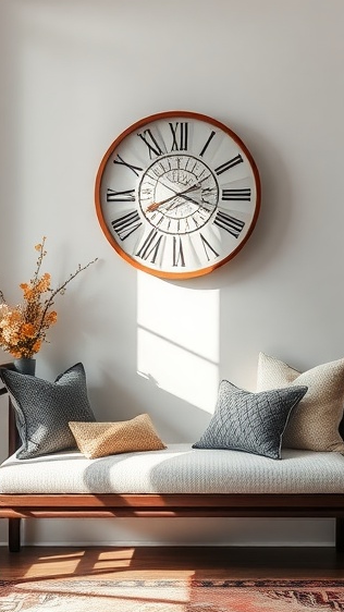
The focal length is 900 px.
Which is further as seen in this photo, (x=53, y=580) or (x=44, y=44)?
(x=44, y=44)

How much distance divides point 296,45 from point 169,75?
1.99 ft

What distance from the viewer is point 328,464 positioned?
355 cm

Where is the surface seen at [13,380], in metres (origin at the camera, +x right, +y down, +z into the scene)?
(-0.67, 0.32, 3.77)

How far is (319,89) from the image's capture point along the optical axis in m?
4.28

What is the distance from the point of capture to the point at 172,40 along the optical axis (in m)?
4.29

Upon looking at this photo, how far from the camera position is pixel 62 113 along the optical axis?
430 centimetres

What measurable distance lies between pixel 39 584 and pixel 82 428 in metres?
0.66

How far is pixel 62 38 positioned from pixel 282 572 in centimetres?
263

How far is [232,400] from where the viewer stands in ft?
12.7

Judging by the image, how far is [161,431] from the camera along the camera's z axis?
4.24 m

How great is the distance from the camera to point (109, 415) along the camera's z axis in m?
4.25

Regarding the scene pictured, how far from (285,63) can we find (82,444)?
200cm

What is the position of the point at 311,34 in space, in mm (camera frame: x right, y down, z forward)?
(649, -1253, 4280)

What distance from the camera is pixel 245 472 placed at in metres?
3.49

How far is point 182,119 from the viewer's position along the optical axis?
4249 mm

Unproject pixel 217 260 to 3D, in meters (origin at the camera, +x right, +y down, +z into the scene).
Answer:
(0.21, -0.21, 4.21)

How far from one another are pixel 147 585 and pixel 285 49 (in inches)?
98.6

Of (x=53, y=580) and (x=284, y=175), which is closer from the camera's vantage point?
(x=53, y=580)

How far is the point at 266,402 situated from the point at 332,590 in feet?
2.66

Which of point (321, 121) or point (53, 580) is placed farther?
point (321, 121)
